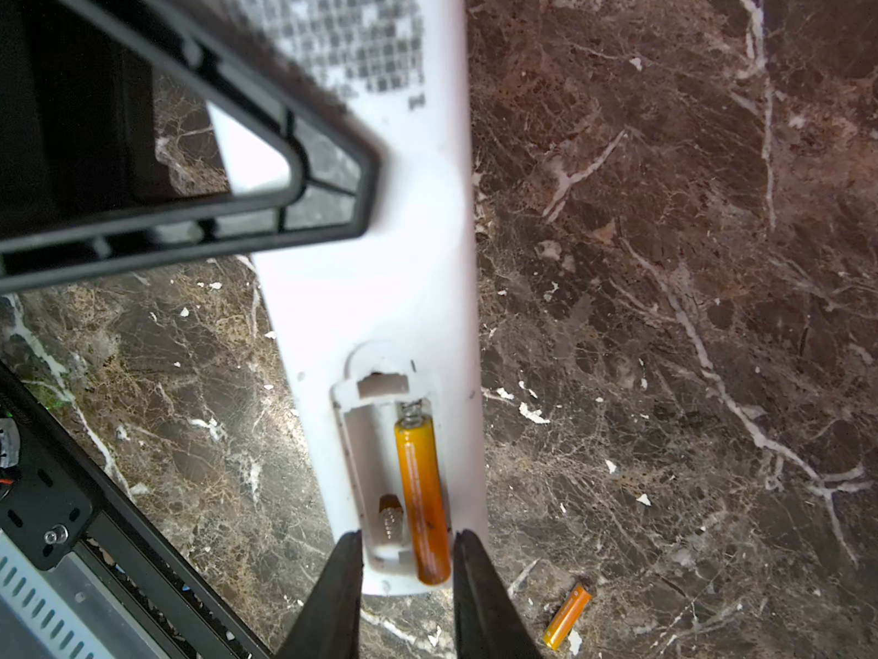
Operator: If every pixel's y is replaced by the image height minus y, which side of the orange battery at x=415, y=433 does the marble land on, right or left?
(A) left
(B) right
Robot: (B) right
Operator: Which side of the marble, right or left as the camera sees it, would you poke so that it slides closer to the orange battery at x=415, y=433?
(A) right
(B) left
Robot: (A) right
Operator: Starting at the camera, which would the arm touch after the longer straight move, the marble or the orange battery at x=415, y=433?
(A) the orange battery
(B) the marble
Robot: (B) the marble
Operator: To stretch a string straight from the camera to one object, which needs the shorter string, the marble or the orange battery at x=415, y=433?
(A) the orange battery
(B) the marble
Robot: (A) the orange battery
